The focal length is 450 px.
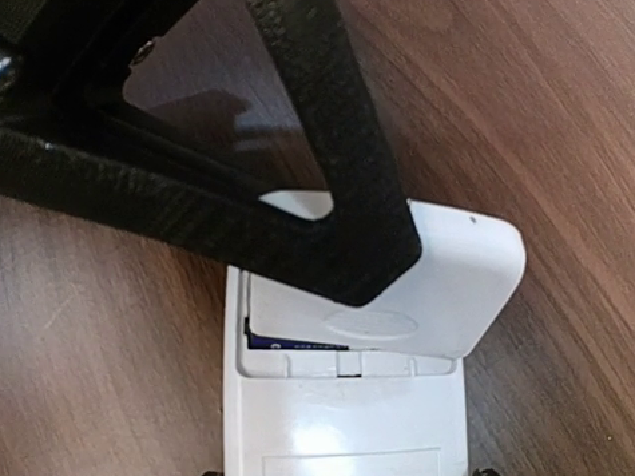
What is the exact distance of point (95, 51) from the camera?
0.213 feet

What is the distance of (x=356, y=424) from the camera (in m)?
0.086

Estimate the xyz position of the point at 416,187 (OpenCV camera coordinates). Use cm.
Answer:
(2.8, -1.5, 12.9)

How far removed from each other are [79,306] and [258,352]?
0.056 metres

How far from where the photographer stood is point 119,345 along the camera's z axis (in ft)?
0.352

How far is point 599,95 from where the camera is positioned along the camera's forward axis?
151 mm

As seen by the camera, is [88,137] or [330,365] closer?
[88,137]

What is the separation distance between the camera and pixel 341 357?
0.091m

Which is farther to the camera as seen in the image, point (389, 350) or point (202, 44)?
point (202, 44)

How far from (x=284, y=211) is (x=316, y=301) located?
21 millimetres

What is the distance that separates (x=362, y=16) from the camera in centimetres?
15.4

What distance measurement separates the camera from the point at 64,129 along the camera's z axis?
0.182 ft

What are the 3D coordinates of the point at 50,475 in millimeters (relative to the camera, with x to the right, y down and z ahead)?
(-71, 61, 93)

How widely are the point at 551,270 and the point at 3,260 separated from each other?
6.42 inches

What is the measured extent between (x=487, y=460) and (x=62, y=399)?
0.112 meters

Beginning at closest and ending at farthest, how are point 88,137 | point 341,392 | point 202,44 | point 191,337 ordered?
1. point 88,137
2. point 341,392
3. point 191,337
4. point 202,44

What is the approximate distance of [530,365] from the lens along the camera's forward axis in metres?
0.111

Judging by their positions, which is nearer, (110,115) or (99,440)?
(110,115)

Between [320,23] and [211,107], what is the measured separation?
9.1 centimetres

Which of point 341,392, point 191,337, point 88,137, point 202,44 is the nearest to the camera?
point 88,137

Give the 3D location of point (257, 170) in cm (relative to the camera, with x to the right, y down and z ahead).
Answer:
(-1.7, -1.9, 12.7)

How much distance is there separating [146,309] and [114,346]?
13mm

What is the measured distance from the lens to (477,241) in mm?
72
